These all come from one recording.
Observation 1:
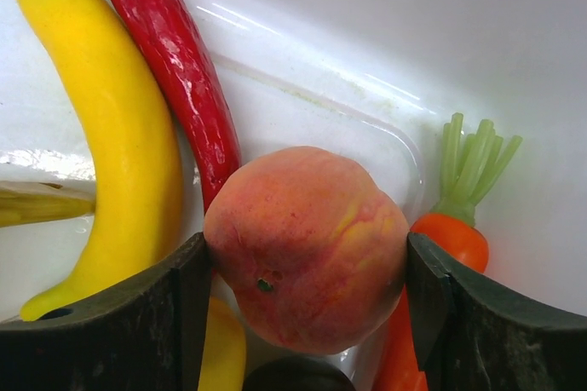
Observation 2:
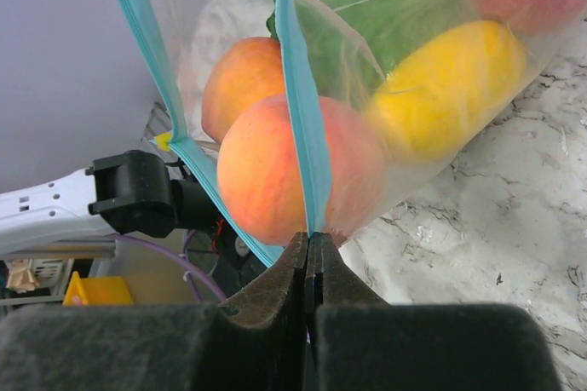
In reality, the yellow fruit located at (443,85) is 0.056 m wide.
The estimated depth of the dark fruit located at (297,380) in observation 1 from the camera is 0.159 m.
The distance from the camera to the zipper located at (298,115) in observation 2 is 0.125 m.
